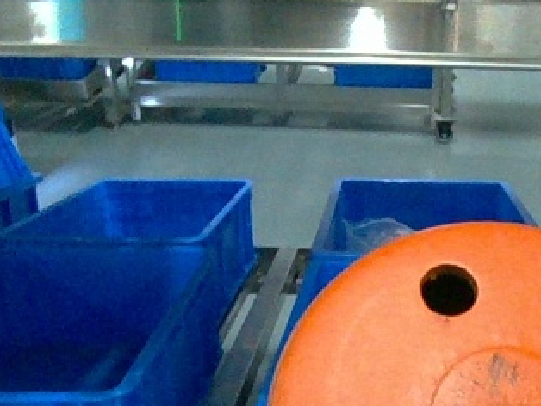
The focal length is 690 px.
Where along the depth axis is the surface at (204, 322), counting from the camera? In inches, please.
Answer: Roughly 36.7 in.
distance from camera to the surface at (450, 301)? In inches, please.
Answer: Estimated at 2.7 in.
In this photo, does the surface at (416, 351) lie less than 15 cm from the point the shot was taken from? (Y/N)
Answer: Y
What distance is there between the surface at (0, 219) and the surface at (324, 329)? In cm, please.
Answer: 141.5 cm or so.
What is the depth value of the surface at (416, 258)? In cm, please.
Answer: Approximately 6.9 cm.
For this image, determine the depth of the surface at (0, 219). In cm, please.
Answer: Its depth is about 139.0 cm.
